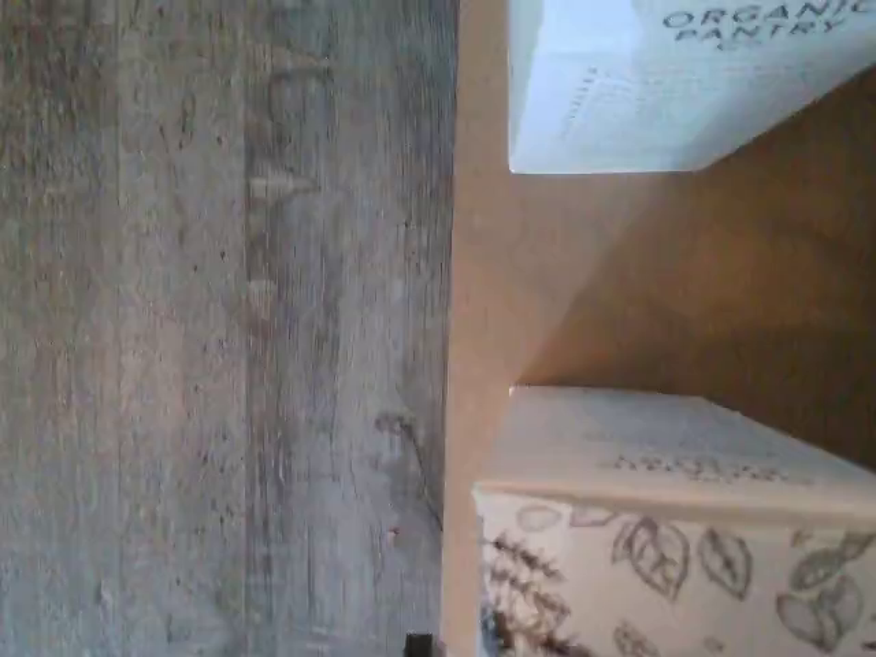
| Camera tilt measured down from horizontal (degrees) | 86 |
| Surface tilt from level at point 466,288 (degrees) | 0 |
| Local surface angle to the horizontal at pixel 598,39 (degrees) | 89 |
